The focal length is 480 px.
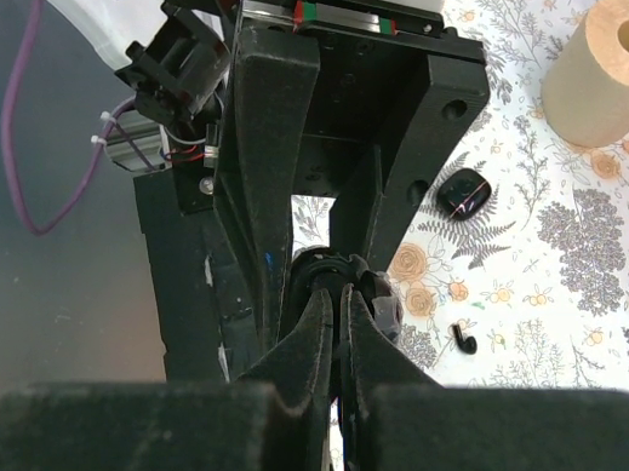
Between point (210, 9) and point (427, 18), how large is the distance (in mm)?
136

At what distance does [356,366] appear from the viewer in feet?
0.282

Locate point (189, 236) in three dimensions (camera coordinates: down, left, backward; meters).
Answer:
(0.001, 0.125, -0.489)

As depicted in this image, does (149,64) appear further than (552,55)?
No

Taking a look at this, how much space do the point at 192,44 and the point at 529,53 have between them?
375 millimetres

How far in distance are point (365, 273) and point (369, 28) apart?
0.078 meters

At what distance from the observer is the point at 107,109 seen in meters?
0.540

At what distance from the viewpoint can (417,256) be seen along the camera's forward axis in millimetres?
468

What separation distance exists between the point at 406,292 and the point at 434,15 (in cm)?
34.1

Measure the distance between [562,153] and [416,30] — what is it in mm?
417

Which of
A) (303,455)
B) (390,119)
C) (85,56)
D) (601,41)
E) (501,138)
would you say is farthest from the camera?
(85,56)

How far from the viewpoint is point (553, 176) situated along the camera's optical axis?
484 mm

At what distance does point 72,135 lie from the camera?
20.97 inches

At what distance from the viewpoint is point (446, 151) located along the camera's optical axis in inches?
6.11

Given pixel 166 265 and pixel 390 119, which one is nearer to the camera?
pixel 390 119

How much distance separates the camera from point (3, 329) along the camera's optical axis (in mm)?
474

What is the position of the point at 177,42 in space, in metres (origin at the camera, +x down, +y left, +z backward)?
(-0.154, 0.109, -0.387)

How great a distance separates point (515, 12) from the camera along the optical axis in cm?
54.8

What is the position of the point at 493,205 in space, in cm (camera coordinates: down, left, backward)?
(-3.1, -18.4, -47.9)

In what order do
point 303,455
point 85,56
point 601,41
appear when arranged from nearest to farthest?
point 303,455, point 601,41, point 85,56

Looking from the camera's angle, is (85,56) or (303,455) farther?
(85,56)

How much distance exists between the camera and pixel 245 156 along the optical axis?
147 mm

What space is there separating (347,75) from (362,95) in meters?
0.010
